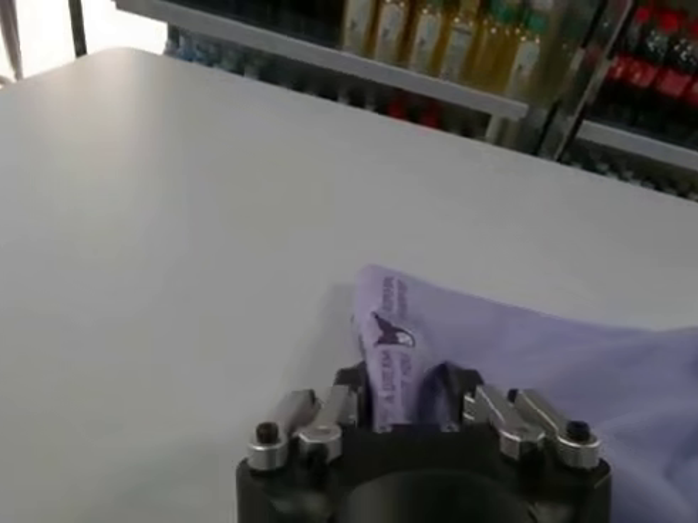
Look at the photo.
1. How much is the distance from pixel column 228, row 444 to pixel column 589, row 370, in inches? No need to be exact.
7 in
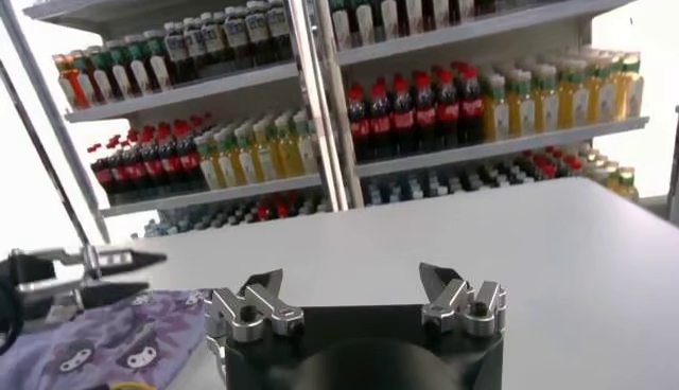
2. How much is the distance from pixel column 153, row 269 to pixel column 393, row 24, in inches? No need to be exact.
36 in
